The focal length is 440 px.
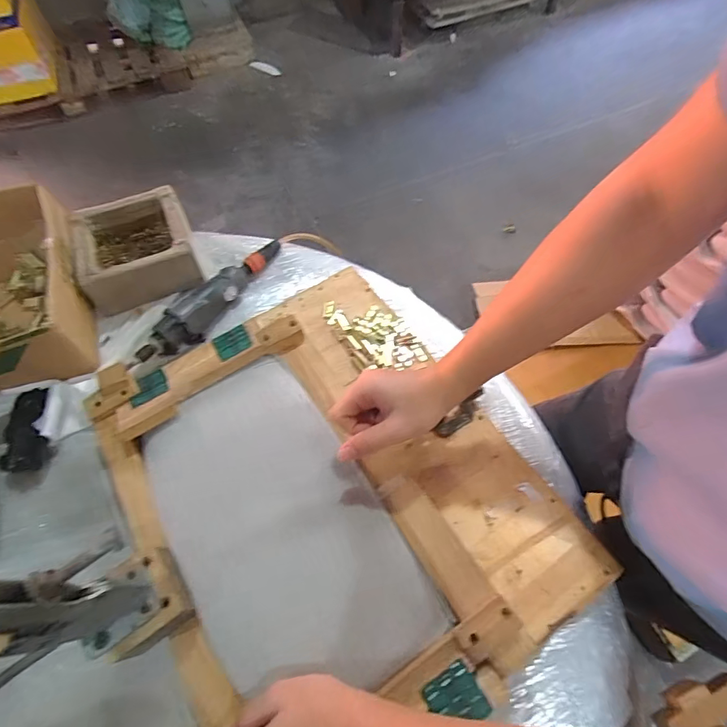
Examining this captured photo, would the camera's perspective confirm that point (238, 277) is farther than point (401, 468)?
Yes

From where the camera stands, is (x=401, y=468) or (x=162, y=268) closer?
(x=401, y=468)

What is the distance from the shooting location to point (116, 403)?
21.50 inches

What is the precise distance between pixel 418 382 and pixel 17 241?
74.8cm

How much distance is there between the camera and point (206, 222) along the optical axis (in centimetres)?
207.8

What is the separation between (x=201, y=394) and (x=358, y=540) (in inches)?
10.39

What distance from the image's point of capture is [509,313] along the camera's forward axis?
41.6cm

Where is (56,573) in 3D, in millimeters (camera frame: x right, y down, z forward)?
(-200, 137, 284)

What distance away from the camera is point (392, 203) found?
2.03 meters

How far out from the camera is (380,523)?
456mm

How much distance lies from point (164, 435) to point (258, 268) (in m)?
0.33

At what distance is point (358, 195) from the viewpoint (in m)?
2.06

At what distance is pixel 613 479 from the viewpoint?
0.51 metres

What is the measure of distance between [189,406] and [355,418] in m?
0.23

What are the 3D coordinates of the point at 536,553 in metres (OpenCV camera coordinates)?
(0.193, 0.213, 0.488)

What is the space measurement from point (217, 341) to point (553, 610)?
0.51 m

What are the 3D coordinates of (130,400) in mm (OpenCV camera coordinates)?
(-289, 46, 540)

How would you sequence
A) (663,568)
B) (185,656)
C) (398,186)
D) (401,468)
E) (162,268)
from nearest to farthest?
(663,568), (185,656), (401,468), (162,268), (398,186)

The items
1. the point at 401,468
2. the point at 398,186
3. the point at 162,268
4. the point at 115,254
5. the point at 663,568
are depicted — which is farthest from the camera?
the point at 398,186

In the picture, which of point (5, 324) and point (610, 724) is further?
point (5, 324)

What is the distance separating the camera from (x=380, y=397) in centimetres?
43.7

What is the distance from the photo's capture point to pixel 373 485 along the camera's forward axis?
48.4cm

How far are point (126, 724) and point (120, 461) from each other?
0.862 feet
